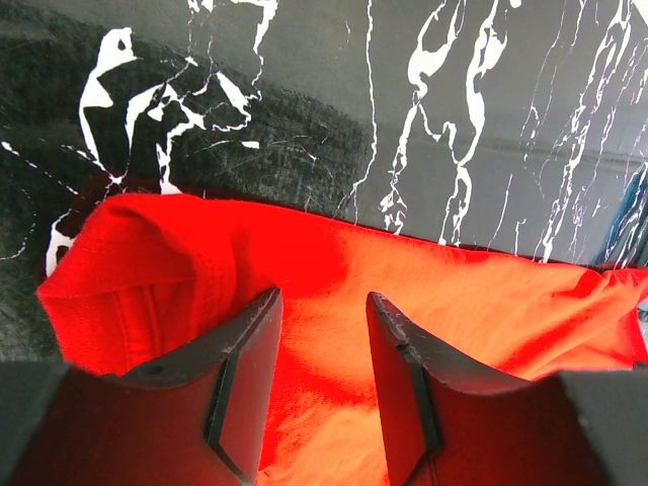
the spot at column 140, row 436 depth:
0.049m
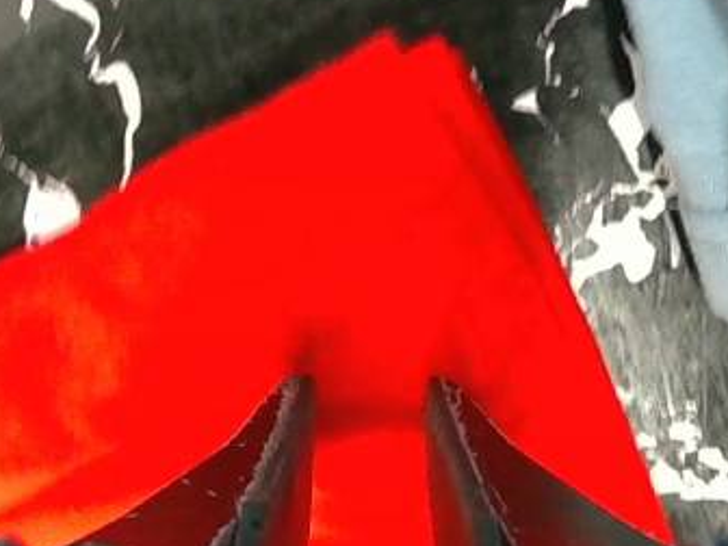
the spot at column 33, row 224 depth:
0.151m
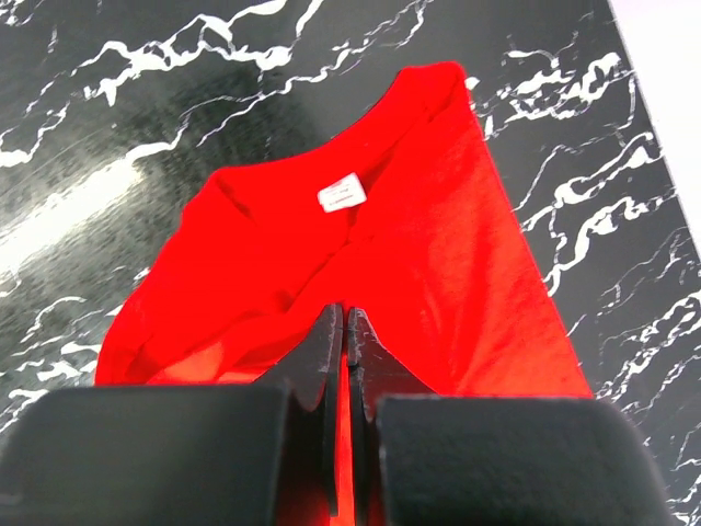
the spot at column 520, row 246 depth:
0.324m
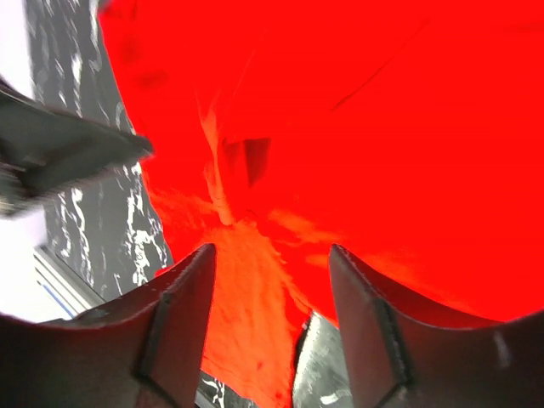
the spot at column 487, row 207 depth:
0.171m
